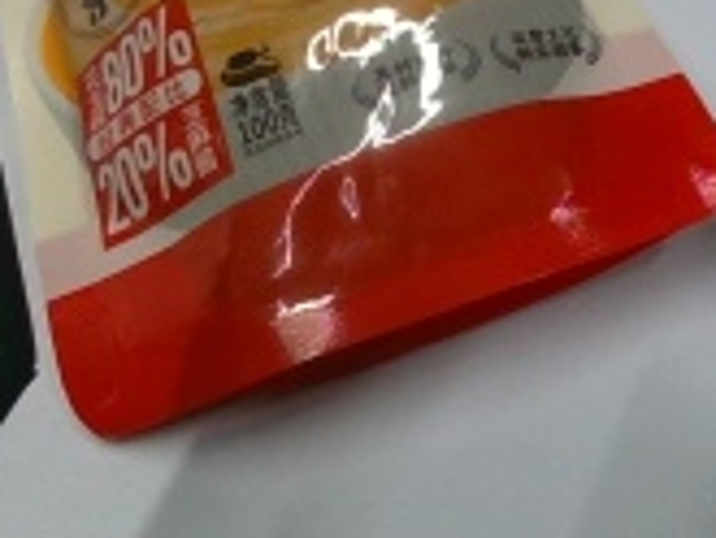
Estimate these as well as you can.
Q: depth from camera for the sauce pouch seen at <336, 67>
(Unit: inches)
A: 4.7 inches
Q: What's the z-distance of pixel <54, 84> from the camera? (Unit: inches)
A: 5.5 inches
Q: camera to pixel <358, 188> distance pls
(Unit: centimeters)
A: 11.5 centimeters
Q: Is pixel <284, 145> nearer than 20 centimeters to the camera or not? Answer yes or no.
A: yes
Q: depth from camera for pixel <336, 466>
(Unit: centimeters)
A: 12.1 centimeters
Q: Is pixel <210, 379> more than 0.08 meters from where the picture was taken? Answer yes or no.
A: yes
